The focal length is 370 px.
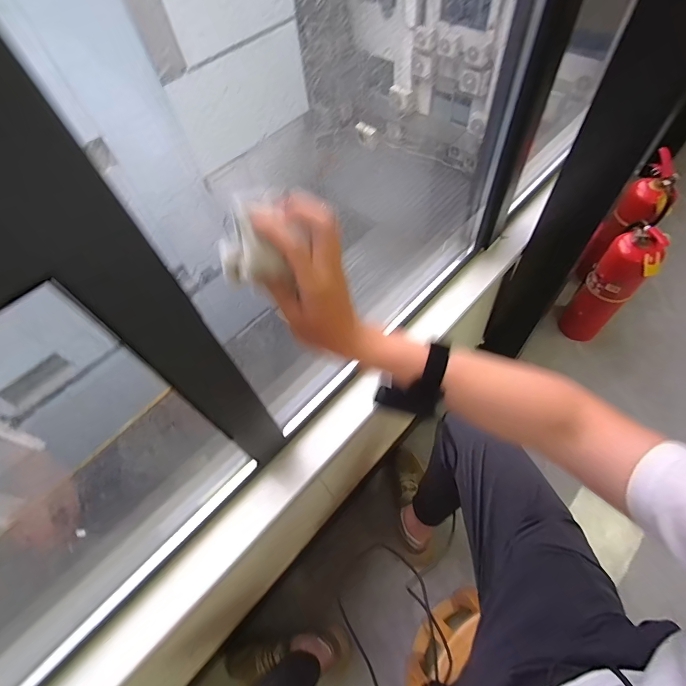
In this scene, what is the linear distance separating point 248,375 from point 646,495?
65.8 cm

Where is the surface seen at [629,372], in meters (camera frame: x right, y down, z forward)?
(0.994, 0.099, 1.277)

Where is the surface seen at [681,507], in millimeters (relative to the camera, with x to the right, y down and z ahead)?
(244, 117, 266)

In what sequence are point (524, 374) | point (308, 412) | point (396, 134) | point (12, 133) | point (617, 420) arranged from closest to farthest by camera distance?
1. point (12, 133)
2. point (617, 420)
3. point (524, 374)
4. point (308, 412)
5. point (396, 134)

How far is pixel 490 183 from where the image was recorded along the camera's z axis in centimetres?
74.5

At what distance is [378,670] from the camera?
2.829ft

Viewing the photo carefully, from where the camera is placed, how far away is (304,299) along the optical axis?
13.44 inches

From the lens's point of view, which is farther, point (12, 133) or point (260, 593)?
point (260, 593)

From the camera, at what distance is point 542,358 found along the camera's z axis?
136.7cm

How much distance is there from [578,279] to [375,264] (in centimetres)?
101.9

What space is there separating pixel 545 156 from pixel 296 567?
1.376 metres

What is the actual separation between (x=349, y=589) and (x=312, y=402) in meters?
0.546

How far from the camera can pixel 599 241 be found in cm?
139.9

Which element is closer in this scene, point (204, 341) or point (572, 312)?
point (204, 341)

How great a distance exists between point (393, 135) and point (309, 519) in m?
0.918

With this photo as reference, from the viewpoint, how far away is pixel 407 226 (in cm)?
94.5

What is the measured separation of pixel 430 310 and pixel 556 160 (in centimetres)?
54.0

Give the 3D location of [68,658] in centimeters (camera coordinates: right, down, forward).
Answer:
(-39.8, 45.9, 55.8)

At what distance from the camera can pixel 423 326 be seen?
1.038 metres

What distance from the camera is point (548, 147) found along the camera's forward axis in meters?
1.083

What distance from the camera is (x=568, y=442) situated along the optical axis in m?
0.358

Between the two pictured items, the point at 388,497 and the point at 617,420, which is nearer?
the point at 617,420

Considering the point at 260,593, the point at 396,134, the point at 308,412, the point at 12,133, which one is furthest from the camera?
the point at 260,593
